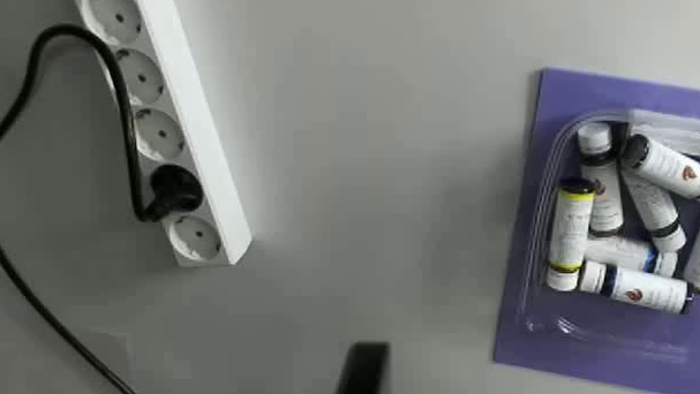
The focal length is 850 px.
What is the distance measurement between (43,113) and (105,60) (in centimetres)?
12.0

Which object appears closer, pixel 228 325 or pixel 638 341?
pixel 638 341

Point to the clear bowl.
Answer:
[632, 333]

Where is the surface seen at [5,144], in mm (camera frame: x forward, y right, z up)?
(705, -263, 38)

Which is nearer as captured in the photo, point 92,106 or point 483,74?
point 483,74

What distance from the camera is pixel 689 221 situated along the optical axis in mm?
575

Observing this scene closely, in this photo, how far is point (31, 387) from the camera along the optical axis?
0.85 m

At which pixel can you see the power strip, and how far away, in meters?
[153,82], 0.601 meters

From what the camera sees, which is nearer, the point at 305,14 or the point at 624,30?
the point at 624,30

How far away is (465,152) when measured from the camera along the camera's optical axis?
604mm

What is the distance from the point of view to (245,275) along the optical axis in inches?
28.05

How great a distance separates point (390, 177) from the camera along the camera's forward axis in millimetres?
631

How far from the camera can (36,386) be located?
2.775 feet

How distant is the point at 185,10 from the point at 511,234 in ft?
0.91

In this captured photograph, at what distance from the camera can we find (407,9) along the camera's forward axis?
56.5cm

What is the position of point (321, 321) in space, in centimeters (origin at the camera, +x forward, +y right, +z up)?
(71.8, -2.3, -10.6)

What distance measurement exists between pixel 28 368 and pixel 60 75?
319 millimetres

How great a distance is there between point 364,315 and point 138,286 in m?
0.20

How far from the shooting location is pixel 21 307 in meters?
0.80
